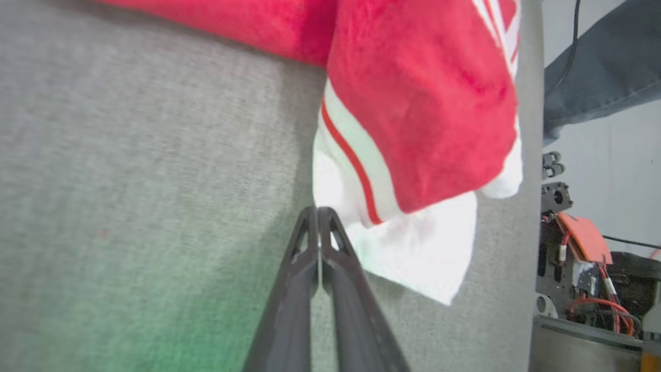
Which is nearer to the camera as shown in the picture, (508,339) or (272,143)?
(272,143)

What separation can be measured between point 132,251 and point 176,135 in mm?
43

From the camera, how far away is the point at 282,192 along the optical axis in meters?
0.111

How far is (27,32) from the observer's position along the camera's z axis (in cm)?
8.4

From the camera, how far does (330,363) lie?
4.42 inches

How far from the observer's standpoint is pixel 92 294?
0.085 m

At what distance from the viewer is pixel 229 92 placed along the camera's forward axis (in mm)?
106

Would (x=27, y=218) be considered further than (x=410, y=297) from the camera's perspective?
No

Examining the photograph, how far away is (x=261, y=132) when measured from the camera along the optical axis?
110mm

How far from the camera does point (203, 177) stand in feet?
0.330

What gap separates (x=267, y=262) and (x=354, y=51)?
3.28 inches

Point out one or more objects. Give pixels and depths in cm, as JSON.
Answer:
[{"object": "garment", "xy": [421, 93], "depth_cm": 8.1}]

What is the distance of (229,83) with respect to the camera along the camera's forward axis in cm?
10.7

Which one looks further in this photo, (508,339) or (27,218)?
(508,339)

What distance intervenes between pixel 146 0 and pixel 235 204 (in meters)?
0.080

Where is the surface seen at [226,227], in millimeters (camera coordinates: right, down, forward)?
(-39, 16, 102)

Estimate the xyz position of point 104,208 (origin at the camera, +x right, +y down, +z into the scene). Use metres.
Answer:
(-0.077, 0.008, 0.088)
